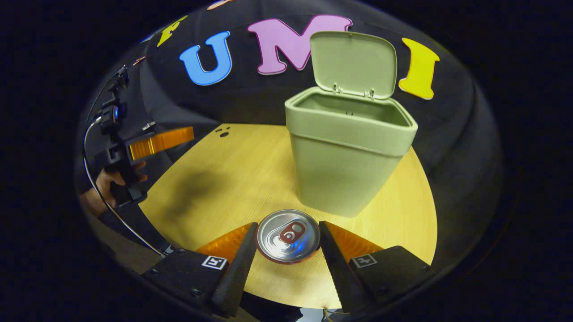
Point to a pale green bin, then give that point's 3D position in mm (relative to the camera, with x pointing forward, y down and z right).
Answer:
(344, 156), at (197, -15, 84)

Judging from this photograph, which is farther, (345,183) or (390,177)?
(390,177)

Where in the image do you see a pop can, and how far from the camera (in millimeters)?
[288, 235], 118 millimeters

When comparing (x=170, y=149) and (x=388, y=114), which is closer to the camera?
(x=388, y=114)

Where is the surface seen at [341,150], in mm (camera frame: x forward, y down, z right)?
(192, -25, 77)

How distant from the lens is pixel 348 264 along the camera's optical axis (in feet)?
0.210

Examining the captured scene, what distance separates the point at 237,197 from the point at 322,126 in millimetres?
353

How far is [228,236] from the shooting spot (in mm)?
108

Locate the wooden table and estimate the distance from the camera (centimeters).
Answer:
[224,179], 48.0 centimeters

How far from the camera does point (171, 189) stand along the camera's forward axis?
461 mm

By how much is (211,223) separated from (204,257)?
35.1cm

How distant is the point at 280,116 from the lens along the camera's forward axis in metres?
0.643

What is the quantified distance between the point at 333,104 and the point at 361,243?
13.34 inches

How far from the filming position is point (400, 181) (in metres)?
0.363

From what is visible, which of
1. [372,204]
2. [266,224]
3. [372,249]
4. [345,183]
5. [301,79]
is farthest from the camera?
[301,79]

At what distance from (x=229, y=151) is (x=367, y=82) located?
1.952ft

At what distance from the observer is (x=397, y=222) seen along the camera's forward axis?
26.8 cm

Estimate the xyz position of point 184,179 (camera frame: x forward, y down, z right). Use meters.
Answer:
(0.498, 0.068, -0.439)

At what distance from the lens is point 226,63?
0.393 m

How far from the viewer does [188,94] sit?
1.932 ft
